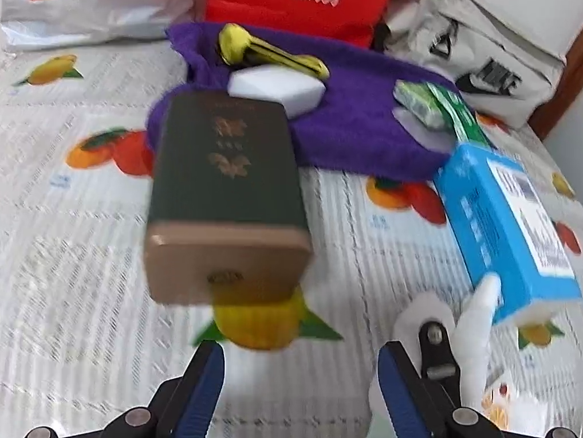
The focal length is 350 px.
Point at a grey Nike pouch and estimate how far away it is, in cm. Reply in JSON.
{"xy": [479, 62], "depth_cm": 40.9}
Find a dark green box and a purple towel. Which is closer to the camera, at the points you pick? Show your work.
Dark green box: pixel (227, 182), depth: about 16.7 cm
Purple towel: pixel (353, 119), depth: about 33.8 cm
Compare the depths: 16.7 < 33.8
Closer to the camera: dark green box
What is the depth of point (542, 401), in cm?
22.1
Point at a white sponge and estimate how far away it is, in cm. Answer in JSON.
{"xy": [278, 90], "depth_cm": 27.2}
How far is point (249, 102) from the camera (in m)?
0.208
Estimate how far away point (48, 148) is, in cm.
22.0
